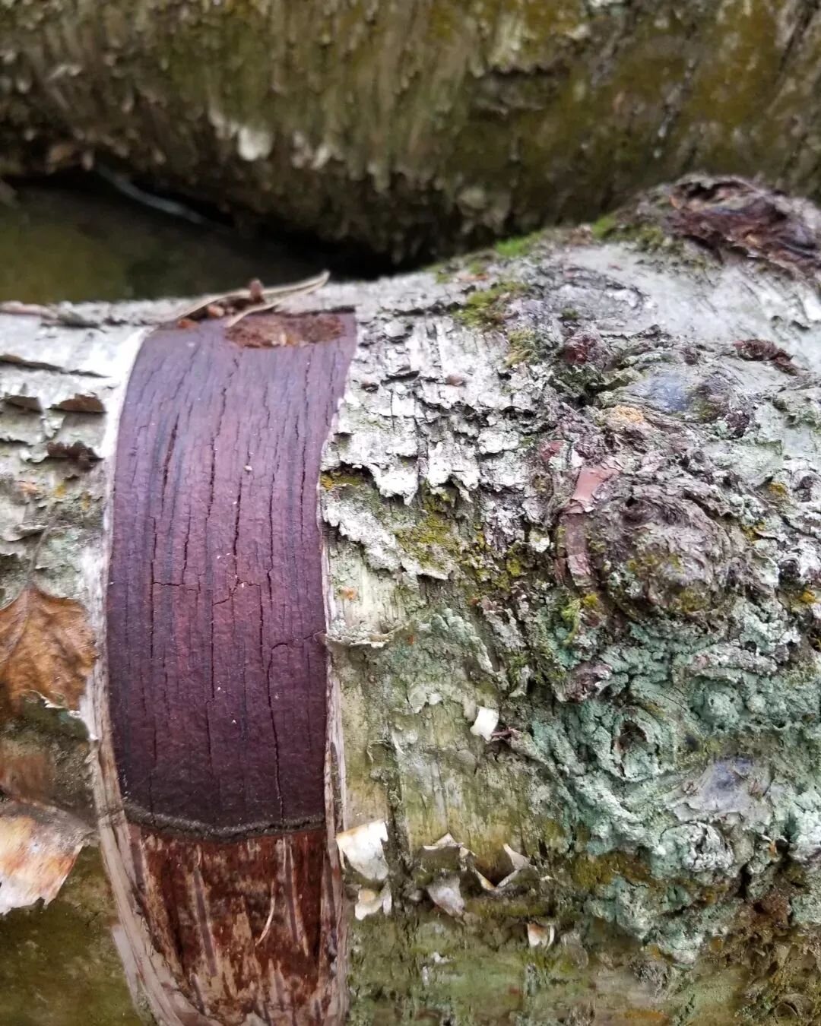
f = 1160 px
Q: What would you say the width of the reddish brown wood at (223, 577) is? Tell me briefly.
A: I'd put it at 7.3cm.
Q: What's the z-distance of the reddish brown wood at (223, 577) from the camera? Tell me briefly.
A: Maybe 40.3cm.
